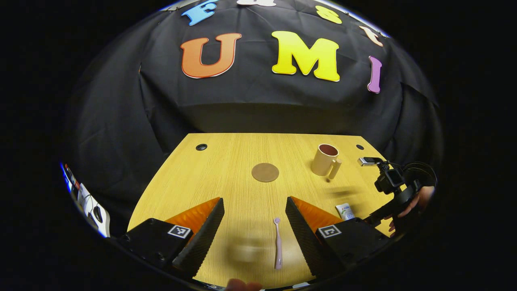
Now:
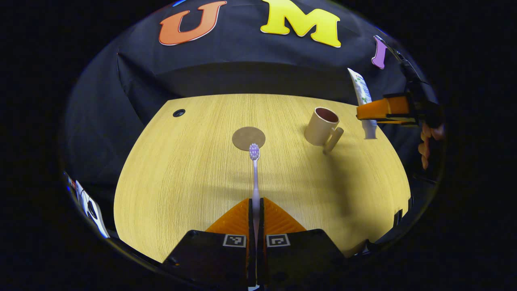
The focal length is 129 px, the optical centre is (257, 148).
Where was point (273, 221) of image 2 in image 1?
on the gripper
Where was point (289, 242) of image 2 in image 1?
on the gripper
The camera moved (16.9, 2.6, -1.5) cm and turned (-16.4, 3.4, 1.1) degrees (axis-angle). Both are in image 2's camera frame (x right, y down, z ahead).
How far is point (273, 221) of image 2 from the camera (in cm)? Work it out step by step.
Match in image 1: it moves with the camera, so can't triangulate
Estimated depth ≈ 9.6 cm
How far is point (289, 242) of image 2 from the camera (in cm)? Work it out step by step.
Match in image 1: it moves with the camera, so can't triangulate
Estimated depth ≈ 6.0 cm
